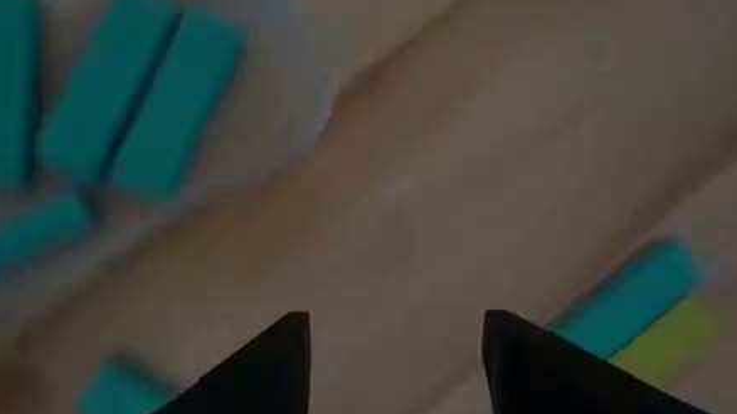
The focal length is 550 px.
Question: what depth is the spot at (414, 150) at
In inches, please.
Answer: Roughly 9.9 inches

Question: From the spot at (414, 150), how far is the spot at (482, 207) in inches?
Answer: Roughly 1.6 inches

Question: At what distance from the camera does the spot at (180, 110) appear in inches?
Answer: Roughly 8.3 inches

Question: Compute the norm of the vector from the spot at (41, 21) to the spot at (515, 5). In inches, please.
Answer: Roughly 8.1 inches

Question: Depth of the spot at (428, 243) from the viewer in inches?
Answer: Roughly 9.9 inches

Question: Determine whether the spot at (41, 21) is positioned farther from the camera than the spot at (609, 152). (Y/N)
Answer: N

